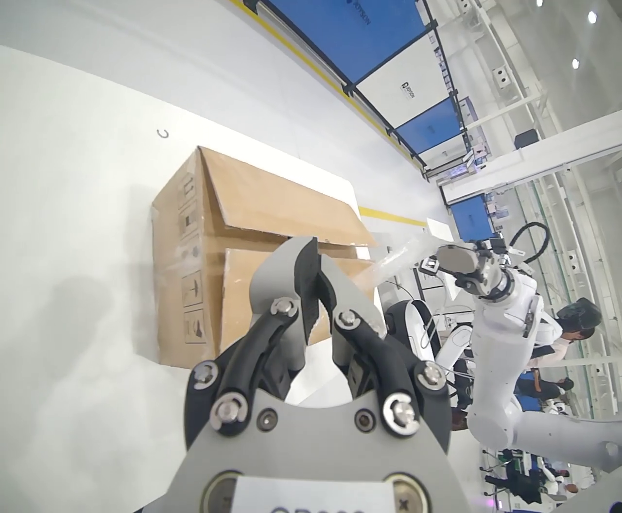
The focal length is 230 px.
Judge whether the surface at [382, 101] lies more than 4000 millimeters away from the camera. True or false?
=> False.
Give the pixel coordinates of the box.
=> [213, 253]
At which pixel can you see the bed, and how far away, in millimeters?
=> Bed not found.
